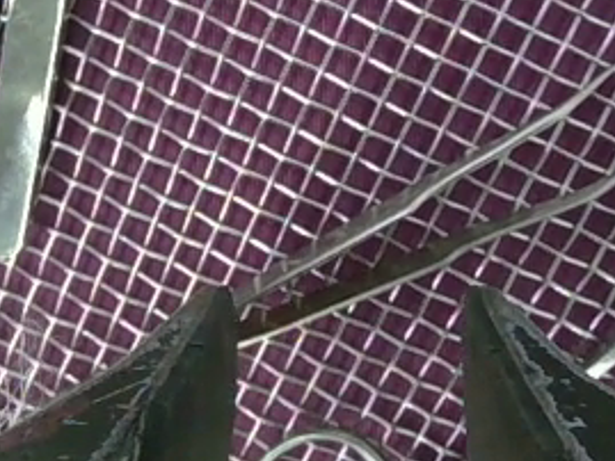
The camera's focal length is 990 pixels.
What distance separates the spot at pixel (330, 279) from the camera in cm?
16.2 centimetres.

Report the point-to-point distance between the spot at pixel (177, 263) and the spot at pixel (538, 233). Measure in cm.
6.0 centimetres.

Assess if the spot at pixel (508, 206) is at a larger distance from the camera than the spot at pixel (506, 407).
Yes.

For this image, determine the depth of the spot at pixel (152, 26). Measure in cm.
15.5 centimetres.

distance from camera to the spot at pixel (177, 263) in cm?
16.7 centimetres.

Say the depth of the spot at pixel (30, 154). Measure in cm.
16.1 centimetres.

